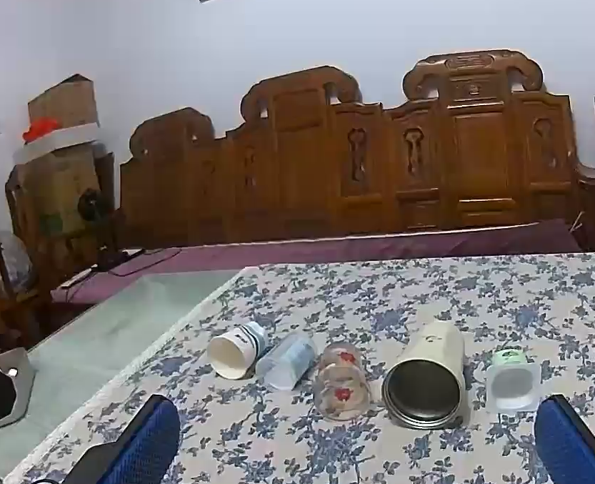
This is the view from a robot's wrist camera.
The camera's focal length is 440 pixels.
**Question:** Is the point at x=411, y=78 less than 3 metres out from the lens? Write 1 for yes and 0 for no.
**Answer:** 1

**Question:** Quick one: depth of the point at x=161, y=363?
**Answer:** 0.71 metres

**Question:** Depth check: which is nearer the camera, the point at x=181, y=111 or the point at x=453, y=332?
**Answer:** the point at x=453, y=332

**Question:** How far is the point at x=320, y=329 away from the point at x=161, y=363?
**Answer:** 0.28 metres

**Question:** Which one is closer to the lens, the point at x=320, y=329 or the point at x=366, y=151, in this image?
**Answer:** the point at x=320, y=329

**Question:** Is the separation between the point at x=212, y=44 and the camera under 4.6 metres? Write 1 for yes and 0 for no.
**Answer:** 1

